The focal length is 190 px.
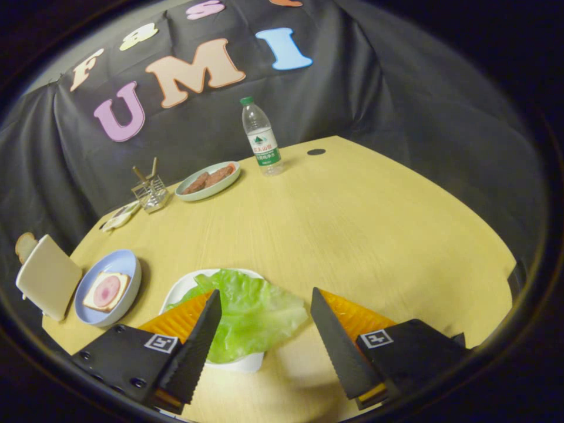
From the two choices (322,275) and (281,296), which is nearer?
(281,296)

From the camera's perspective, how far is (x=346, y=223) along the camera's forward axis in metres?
0.267

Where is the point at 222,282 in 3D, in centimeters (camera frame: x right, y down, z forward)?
(-6.6, 9.3, 19.7)

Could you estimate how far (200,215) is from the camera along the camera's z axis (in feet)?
1.332

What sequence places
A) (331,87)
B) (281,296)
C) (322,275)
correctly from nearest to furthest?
1. (281,296)
2. (322,275)
3. (331,87)

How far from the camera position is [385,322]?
3.31 inches

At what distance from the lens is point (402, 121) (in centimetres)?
63.1

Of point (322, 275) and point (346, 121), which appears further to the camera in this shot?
point (346, 121)

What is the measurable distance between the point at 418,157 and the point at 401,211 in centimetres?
68.5

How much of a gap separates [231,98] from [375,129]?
62.9 centimetres

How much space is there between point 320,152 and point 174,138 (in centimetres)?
62.2

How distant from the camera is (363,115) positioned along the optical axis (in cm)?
67.7

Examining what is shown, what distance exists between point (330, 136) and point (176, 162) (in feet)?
2.265

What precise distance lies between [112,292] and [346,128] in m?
0.957

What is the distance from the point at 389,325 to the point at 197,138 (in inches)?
34.83

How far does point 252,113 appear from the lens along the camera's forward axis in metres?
0.397

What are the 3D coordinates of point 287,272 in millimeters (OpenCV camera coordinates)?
(8, 83, 219)

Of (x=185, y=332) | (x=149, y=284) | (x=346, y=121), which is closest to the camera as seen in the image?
(x=185, y=332)

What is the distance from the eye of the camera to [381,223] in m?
0.245

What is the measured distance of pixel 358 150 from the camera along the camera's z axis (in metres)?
0.504

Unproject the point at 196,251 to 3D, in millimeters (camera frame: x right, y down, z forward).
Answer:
(-145, 77, 300)

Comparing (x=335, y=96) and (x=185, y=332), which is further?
(x=335, y=96)

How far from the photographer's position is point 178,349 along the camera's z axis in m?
0.056
